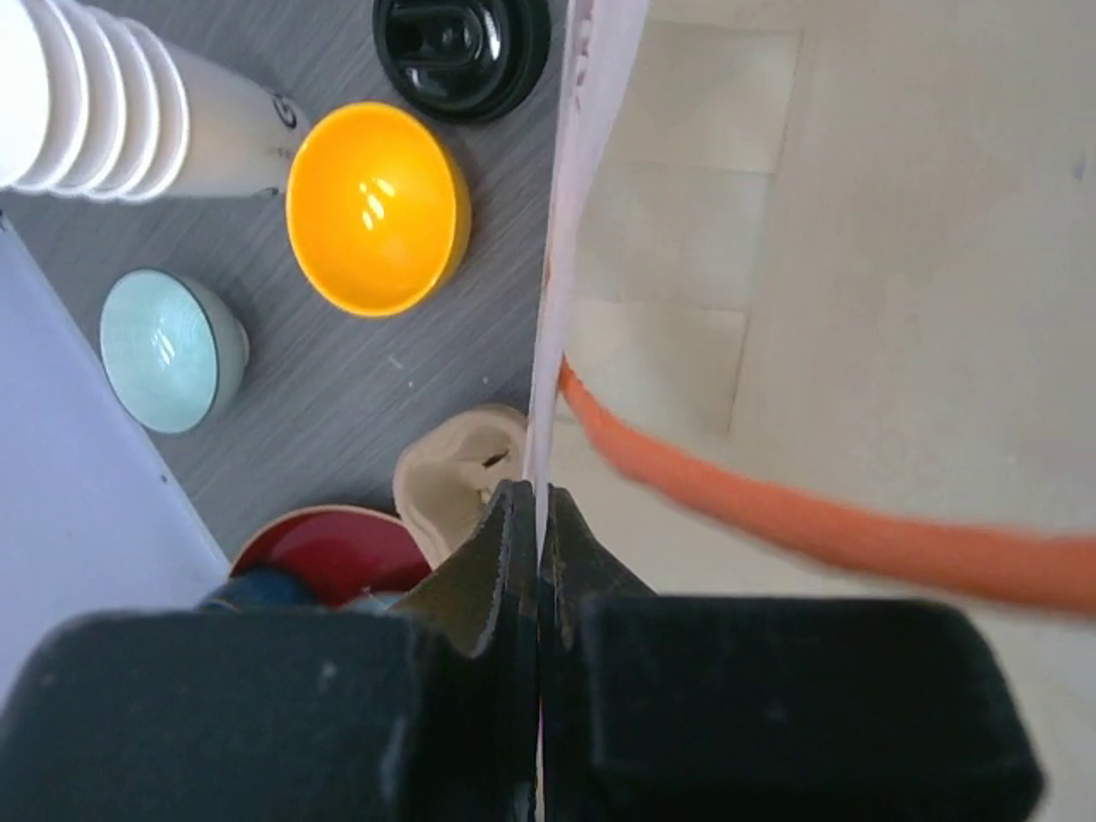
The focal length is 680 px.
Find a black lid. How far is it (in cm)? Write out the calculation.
Pixel: (463, 60)
Opposite edges: (381, 61), (545, 61)
Apparent span = 545 - 381 = 164 px
Physical span ~ 8.7 cm
Depth = focal length * physical span / apparent span = 680 * 8.7 / 164 = 36.1 cm
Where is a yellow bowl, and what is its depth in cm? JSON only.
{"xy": [379, 206], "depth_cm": 39.5}
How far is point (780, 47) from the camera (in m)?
0.315
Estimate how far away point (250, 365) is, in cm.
49.5
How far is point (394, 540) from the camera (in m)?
0.470
